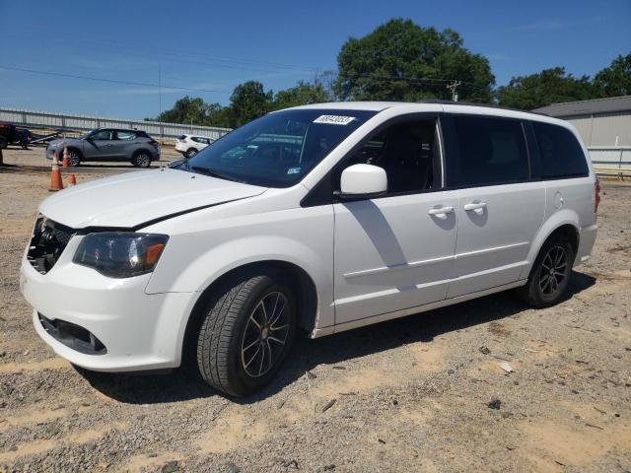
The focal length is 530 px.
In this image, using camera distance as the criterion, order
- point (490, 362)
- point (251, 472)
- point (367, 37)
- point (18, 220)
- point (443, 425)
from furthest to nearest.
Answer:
point (367, 37)
point (18, 220)
point (490, 362)
point (443, 425)
point (251, 472)

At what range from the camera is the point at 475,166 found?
13.9ft

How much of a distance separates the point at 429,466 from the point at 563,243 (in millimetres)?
3353

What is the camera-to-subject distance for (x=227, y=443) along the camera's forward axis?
275cm

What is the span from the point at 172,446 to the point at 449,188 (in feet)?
8.58

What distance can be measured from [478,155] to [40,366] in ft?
11.6

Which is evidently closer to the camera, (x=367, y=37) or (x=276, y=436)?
(x=276, y=436)

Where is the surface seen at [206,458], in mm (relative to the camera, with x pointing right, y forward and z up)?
(-541, 2625, -1105)

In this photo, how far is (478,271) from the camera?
14.1 feet

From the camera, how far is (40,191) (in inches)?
441

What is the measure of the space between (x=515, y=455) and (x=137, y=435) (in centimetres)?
199

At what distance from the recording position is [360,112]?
3811 millimetres

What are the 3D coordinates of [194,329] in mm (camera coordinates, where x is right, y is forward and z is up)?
(-690, 3020, -533)

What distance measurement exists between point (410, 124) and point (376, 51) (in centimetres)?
7885

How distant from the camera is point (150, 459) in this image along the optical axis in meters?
2.59

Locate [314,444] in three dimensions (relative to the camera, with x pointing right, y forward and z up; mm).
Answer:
(-8, 2781, -1098)

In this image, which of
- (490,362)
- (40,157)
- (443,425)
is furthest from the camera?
(40,157)

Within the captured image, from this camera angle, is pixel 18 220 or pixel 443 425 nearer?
pixel 443 425

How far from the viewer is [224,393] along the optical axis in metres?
3.16

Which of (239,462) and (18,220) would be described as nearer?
(239,462)

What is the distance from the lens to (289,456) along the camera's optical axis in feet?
8.77

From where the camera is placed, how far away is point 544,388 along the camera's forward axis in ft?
11.7

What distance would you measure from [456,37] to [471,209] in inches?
3293
